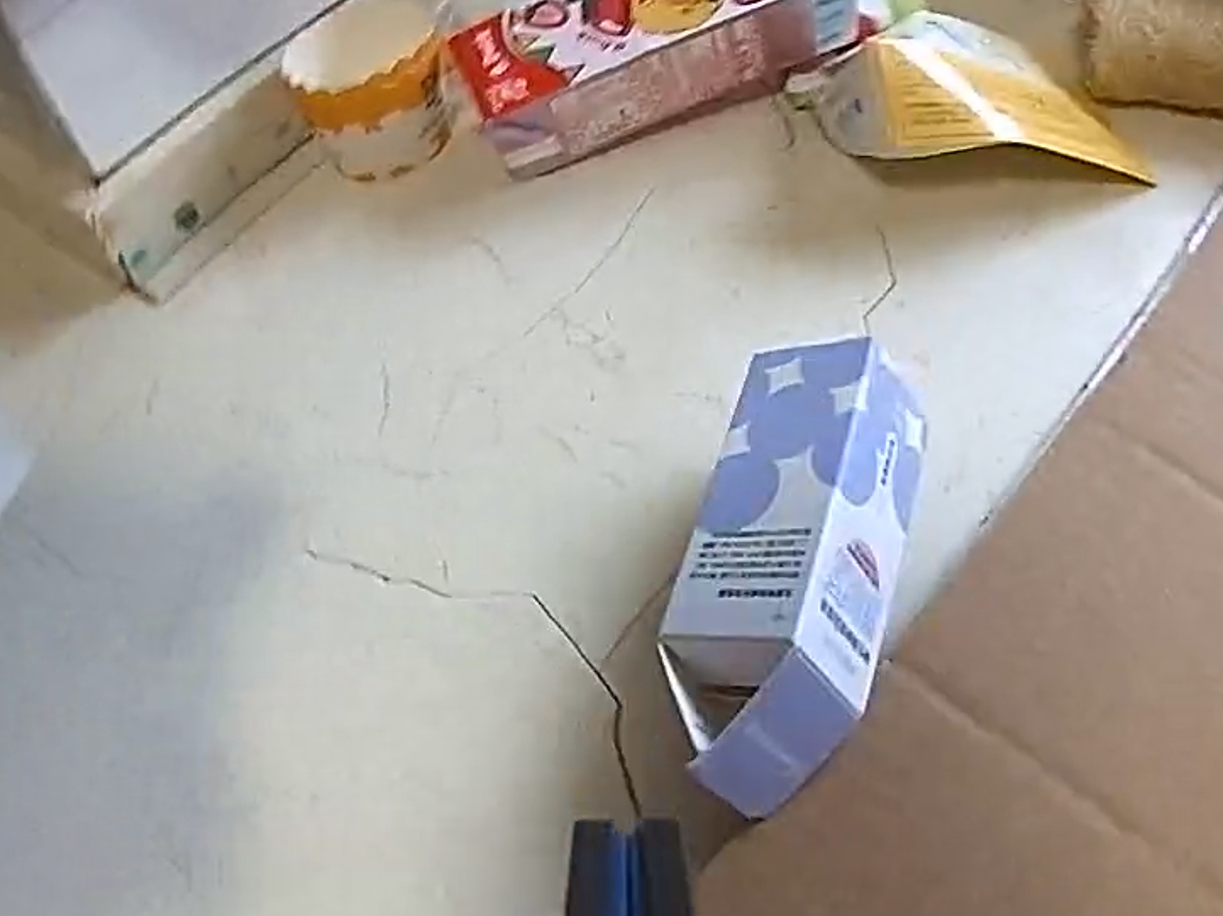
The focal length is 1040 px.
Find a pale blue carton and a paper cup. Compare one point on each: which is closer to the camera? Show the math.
Pale blue carton: pixel (803, 566), depth ~ 20.7 cm
Paper cup: pixel (371, 100), depth ~ 32.5 cm
Depths: 20.7 < 32.5
Answer: pale blue carton
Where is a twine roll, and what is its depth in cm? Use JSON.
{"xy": [1184, 58], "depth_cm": 30.4}
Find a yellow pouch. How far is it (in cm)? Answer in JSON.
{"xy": [973, 100], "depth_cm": 28.8}
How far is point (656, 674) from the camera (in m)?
0.254
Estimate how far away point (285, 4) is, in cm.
34.7
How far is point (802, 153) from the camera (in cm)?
33.7
